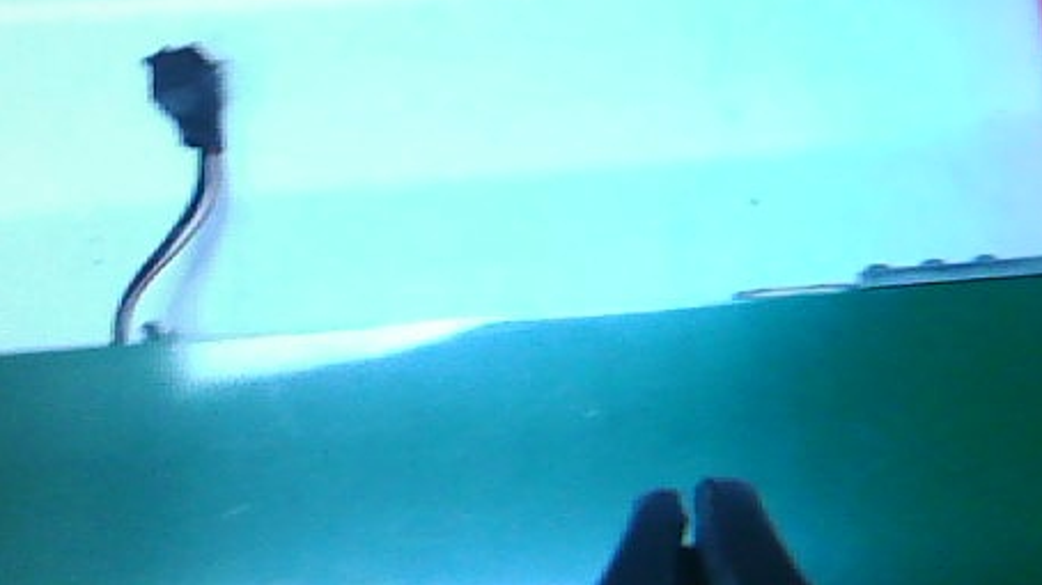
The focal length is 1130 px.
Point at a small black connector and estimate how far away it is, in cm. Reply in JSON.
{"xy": [182, 74], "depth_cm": 39.6}
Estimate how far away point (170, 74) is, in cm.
39.7
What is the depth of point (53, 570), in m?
0.284
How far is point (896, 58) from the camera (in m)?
0.390
